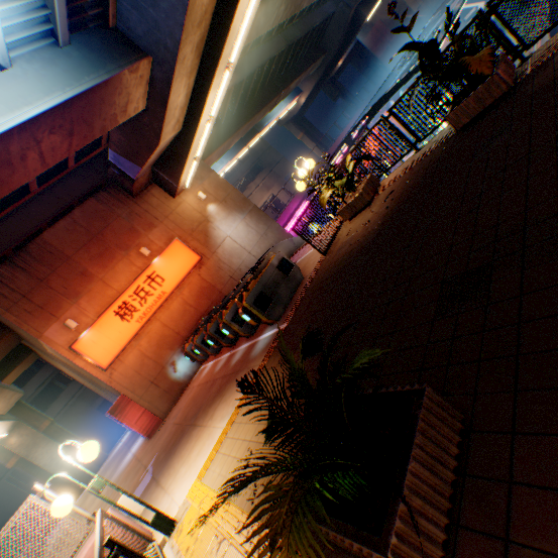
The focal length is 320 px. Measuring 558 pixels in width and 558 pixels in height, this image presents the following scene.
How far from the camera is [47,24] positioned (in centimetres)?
830

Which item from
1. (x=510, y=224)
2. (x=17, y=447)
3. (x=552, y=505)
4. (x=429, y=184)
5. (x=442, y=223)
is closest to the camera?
(x=552, y=505)

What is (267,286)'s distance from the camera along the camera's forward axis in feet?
28.7

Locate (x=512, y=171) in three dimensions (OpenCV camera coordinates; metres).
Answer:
(2.88, -1.33, 3.96)

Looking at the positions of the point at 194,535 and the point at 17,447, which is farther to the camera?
the point at 17,447

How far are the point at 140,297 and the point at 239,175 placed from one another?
41.8 metres

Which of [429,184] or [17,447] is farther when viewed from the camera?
[17,447]

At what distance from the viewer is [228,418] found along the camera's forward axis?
6765 millimetres

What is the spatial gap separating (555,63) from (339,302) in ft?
16.3

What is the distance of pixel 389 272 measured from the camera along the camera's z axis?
16.2 feet

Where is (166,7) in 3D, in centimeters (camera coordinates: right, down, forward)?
(-297, -722, 866)

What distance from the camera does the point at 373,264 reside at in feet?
18.6

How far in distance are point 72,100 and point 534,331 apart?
1066 centimetres

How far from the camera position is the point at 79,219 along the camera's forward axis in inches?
582

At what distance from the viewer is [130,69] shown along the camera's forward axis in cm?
955

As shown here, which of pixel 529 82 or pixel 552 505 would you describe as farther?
pixel 529 82

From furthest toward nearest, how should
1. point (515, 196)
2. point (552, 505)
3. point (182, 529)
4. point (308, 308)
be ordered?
1. point (308, 308)
2. point (182, 529)
3. point (515, 196)
4. point (552, 505)

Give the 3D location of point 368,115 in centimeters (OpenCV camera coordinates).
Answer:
(562, -1020, 2012)

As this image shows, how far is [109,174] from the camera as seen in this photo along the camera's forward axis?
621 inches

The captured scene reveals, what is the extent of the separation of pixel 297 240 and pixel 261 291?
620 cm

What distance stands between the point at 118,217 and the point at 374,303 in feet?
47.9

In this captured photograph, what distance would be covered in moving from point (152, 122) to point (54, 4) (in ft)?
13.8

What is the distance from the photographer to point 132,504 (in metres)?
5.24
